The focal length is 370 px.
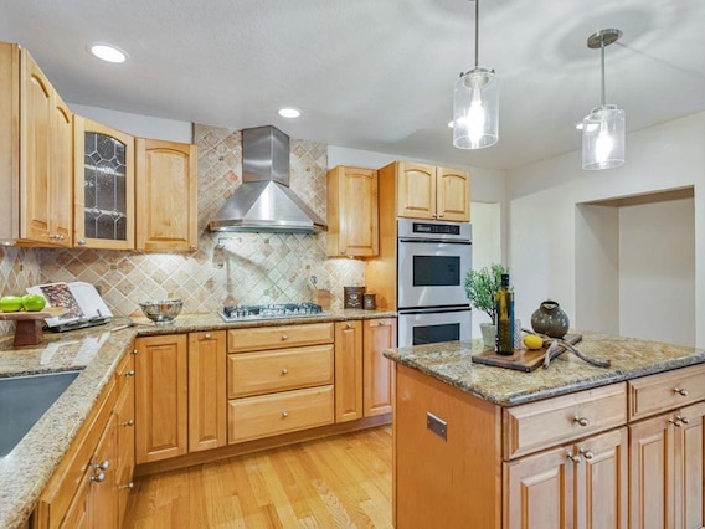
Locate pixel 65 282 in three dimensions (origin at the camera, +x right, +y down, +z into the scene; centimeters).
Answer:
(-199, 13, 261)

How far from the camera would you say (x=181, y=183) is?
2720mm

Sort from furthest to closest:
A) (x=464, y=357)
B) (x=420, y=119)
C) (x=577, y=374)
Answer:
(x=420, y=119)
(x=464, y=357)
(x=577, y=374)

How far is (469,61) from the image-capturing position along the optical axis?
2.07 metres

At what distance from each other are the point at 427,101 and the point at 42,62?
230cm

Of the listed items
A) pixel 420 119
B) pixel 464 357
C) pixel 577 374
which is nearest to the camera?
pixel 577 374

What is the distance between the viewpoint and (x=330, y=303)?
349 centimetres

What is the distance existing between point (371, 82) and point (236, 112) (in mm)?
1090

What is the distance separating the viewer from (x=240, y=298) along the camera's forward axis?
10.4 ft

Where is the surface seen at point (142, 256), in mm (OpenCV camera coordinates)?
(-1609, -61, 2871)

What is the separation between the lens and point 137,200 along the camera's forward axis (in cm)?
256

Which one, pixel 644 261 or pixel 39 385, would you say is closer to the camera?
pixel 39 385

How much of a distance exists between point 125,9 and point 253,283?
203 centimetres

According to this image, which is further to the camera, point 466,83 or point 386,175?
point 386,175

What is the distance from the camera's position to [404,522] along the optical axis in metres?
1.65

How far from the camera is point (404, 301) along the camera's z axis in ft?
10.3

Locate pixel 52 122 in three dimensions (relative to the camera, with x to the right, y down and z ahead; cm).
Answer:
(-144, -68, 181)

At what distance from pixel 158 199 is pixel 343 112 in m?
1.48

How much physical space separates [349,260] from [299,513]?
2.12 m

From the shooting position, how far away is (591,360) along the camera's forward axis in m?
1.45

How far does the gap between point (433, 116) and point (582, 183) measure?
183 centimetres

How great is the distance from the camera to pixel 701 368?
1.67m
